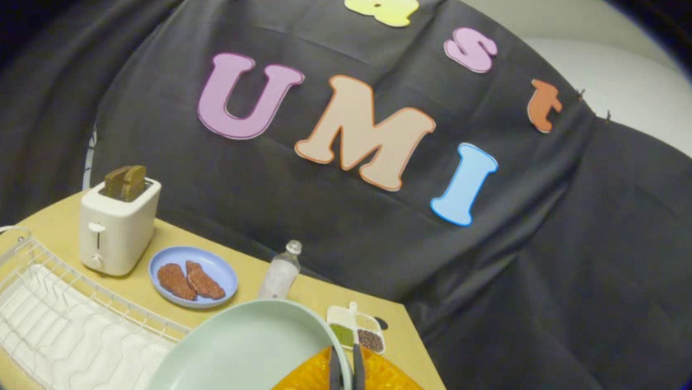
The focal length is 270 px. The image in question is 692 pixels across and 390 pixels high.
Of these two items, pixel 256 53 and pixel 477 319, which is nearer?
pixel 256 53

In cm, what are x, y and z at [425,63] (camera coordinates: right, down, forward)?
(25.5, -52.0, 77.5)

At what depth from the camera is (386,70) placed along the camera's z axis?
0.775 metres

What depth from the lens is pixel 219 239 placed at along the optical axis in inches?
32.93

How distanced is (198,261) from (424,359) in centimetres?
67.8

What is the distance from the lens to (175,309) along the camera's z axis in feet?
1.368

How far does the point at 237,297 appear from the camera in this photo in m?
0.546

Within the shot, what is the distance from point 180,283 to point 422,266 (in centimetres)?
74.7

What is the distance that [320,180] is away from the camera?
0.828 m

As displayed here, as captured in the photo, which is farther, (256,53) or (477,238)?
(477,238)

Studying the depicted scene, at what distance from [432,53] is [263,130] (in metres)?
0.630

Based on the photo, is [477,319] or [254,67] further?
[477,319]

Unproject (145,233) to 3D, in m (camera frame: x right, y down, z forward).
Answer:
(-0.457, 0.075, 0.487)

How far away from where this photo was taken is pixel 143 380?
21.0 cm

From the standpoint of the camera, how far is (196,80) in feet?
2.331

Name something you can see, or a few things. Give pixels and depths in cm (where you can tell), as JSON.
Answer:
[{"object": "pale green plate", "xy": [230, 373]}, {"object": "blue plate", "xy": [194, 275], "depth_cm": 52.0}, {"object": "white toaster", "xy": [118, 219], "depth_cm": 36.8}, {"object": "wooden table", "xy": [64, 228]}, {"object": "white wire dish rack", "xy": [64, 323]}, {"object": "small clear bottle", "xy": [280, 270]}]

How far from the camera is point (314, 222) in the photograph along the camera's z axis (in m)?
0.849

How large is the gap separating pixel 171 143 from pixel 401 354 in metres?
1.010
